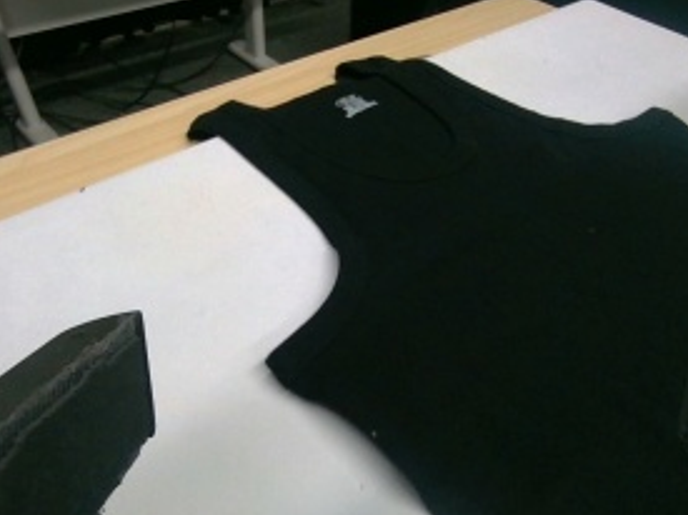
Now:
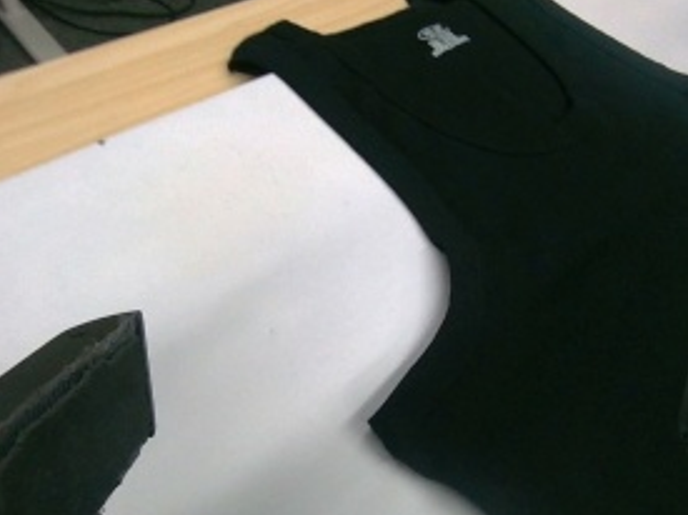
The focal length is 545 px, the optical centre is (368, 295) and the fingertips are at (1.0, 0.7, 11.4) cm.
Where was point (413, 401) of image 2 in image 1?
[302, 349]
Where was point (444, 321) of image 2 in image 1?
[330, 295]
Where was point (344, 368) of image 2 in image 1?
[254, 331]
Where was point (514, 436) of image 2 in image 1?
[379, 370]
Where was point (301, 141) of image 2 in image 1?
[236, 181]
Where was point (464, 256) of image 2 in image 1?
[352, 252]
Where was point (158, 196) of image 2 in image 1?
[123, 223]
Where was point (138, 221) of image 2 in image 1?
[106, 241]
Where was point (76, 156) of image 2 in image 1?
[62, 200]
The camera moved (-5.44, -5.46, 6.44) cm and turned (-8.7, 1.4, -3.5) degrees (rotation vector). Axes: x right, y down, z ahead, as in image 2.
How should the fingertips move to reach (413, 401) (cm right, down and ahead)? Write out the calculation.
Match in image 1: (302, 349)
Lens distortion: small
Without the rotation = (302, 349) rotated by (8.7, -1.4, 3.5) degrees = (288, 262)
Parallax in y = 262 - 401 = -139 px
Pixels from centre = 262 - 295 = -33 px
Depth = (focal length * move down - pixels from centre * move ahead) / parallax = (545 * (-5.46) - (-33) * 6.44) / (-139) = (-2975.7 - (-212.52)) / (-139) = -2763.18 / (-139) = 19.9 cm
Right of the camera = (x - centre x) * depth / focal length = (413 - 368) * 19.9 / 545 = 1.6 cm
Down from the camera = (y - centre y) * depth / focal length = (401 - 295) * 19.9 / 545 = 3.9 cm
From the fingertips = (right, down, depth) - fingertips = (1.6, 3.9, 19.9) - (1.0, 0.7, 11.4) = (0.6, 3.2, 8.5) cm
Between the fingers? no
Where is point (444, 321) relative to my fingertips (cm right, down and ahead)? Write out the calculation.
Match in image 1: (330, 295)
Lens distortion: small
Without the rotation = (330, 295) rotated by (8.7, -1.4, 3.5) degrees = (319, 209)
Parallax in x = 319 - 444 = -125 px
Pixels from centre = 319 - 368 = -49 px
Depth = (focal length * move right - pixels from centre * move ahead) / parallax = (545 * (-5.44) - (-49) * 6.44) / (-125) = (-2964.8 - (-315.56)) / (-125) = -2649.24 / (-125) = 21.2 cm
Right of the camera = (x - centre x) * depth / focal length = (444 - 368) * 21.2 / 545 = 3.0 cm
Down from the camera = (y - centre y) * depth / focal length = (321 - 295) * 21.2 / 545 = 1.0 cm
From the fingertips = (right, down, depth) - fingertips = (3.0, 1.0, 21.2) - (1.0, 0.7, 11.4) = (2.0, 0.3, 9.8) cm
Between the fingers? no
